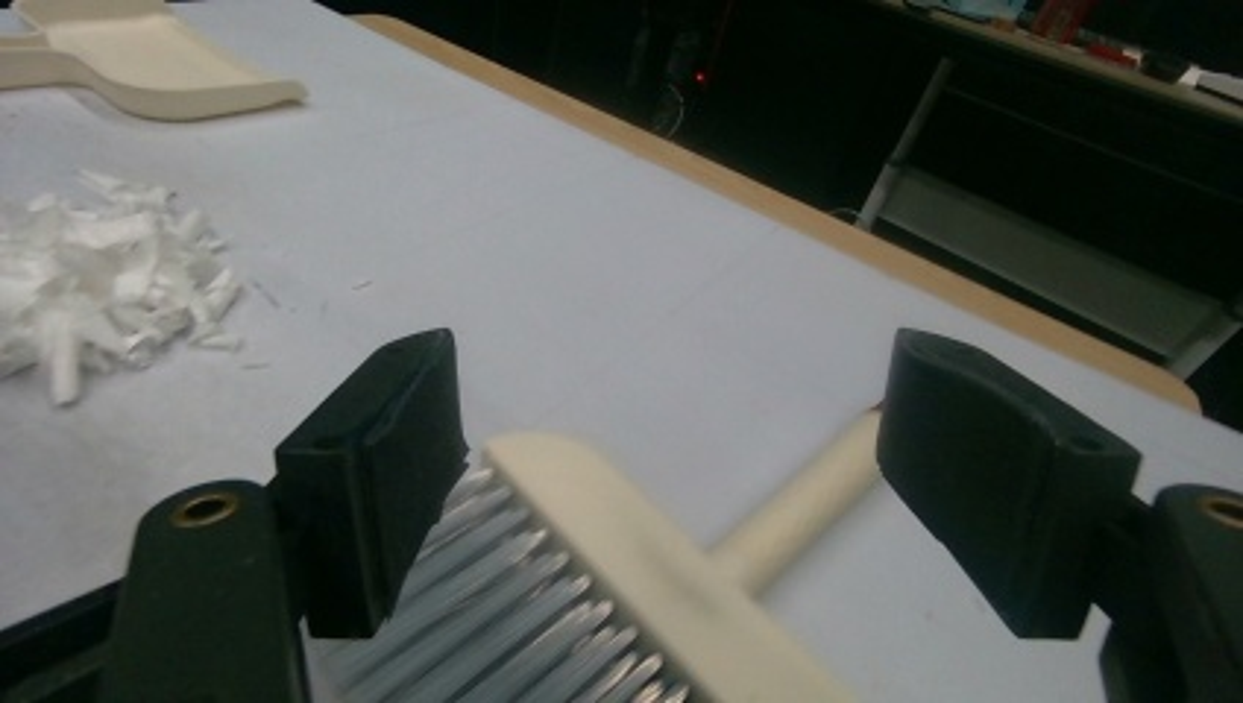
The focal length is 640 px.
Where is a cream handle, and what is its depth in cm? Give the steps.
Position in the image: (778, 531)
Opposite edges: (790, 482), (829, 522)
Size in pixels = sqrt((829 - 790)**2 + (522 - 482)**2) = 56 px
Actual size ~ 2.1 cm
Depth = focal length * actual size / size in pixels = 640 * 2.1 / 56 = 24.0 cm
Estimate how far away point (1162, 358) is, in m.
1.45
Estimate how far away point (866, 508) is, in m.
0.26
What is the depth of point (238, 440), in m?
0.22
